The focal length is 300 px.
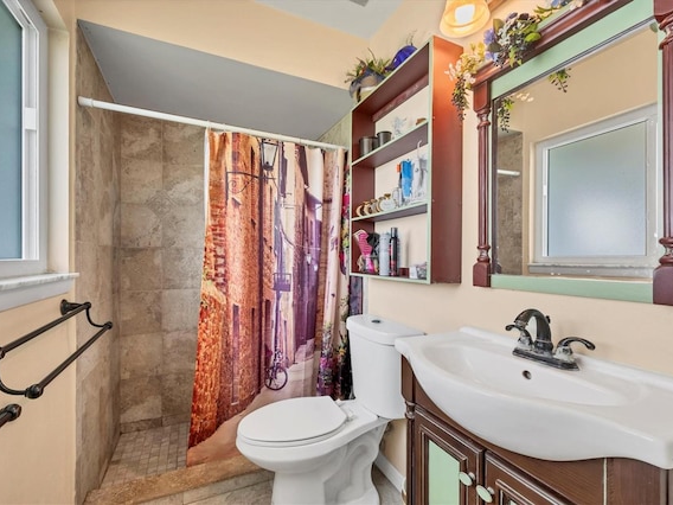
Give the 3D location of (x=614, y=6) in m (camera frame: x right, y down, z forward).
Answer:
(0.69, -0.62, 0.77)

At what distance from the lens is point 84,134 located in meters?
1.36

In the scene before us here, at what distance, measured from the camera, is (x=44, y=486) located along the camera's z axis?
1.02 meters

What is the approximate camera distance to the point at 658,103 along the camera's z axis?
713 mm

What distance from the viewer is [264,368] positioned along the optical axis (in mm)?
1819

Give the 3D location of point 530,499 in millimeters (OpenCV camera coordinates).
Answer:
(419, 536, 664)

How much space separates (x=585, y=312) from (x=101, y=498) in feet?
6.79

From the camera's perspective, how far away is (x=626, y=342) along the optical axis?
0.75 meters

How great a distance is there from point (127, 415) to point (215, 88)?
2.26 m

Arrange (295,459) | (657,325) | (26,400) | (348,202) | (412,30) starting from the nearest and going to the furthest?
(657,325) → (26,400) → (295,459) → (412,30) → (348,202)

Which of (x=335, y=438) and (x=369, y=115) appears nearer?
(x=335, y=438)

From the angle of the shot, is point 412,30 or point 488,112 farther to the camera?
point 412,30

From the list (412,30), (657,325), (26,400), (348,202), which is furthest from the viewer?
(348,202)

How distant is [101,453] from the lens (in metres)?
1.62

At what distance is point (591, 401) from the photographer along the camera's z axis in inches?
27.8

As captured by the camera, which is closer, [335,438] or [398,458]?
[335,438]

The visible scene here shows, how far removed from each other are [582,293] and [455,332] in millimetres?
420

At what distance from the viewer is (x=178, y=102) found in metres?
1.95

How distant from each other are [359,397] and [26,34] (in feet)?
6.42

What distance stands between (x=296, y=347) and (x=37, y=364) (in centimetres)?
120

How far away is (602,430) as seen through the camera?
511 millimetres

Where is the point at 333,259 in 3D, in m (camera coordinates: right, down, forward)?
(-0.02, 0.04, 1.96)

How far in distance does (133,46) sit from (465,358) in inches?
78.9
